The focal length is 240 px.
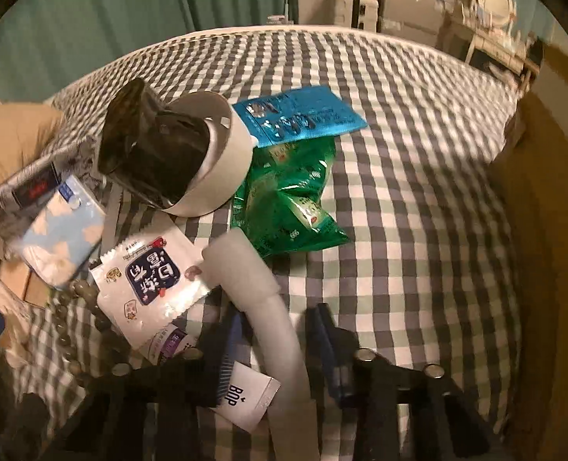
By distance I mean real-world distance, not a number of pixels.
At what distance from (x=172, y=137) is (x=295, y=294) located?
3.90 inches

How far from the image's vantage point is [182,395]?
0.053 meters

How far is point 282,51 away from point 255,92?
0.110 metres

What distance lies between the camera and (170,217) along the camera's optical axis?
0.145 m

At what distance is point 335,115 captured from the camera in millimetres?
179

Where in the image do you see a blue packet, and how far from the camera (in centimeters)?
(301, 115), 17.6 centimeters

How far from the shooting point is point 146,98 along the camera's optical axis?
0.093m

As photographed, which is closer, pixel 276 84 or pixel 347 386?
pixel 347 386

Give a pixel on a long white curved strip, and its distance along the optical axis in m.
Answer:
(274, 320), 0.097 m

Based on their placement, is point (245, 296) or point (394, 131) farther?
point (394, 131)

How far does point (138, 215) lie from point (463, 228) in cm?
22.7

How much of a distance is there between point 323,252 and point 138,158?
104 mm

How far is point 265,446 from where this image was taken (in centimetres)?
8.4

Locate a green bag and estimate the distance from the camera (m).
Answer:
[289,208], 0.111 m

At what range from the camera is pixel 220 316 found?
11.4 centimetres

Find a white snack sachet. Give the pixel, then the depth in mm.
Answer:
[149, 285], 116 mm

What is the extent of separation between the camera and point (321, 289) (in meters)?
0.119

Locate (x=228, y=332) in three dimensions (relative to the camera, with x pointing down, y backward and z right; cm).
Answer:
(4.1, -8.8, -2.2)

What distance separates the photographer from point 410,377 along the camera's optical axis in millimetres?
63

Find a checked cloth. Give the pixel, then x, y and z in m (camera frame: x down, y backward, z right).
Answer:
[414, 227], at (-0.003, -0.134, 0.081)

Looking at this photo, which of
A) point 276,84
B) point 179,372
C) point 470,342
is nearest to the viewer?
point 179,372

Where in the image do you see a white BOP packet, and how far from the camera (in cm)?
(247, 398), 8.5 cm

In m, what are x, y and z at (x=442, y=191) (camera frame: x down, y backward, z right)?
(-0.031, -0.146, 0.116)
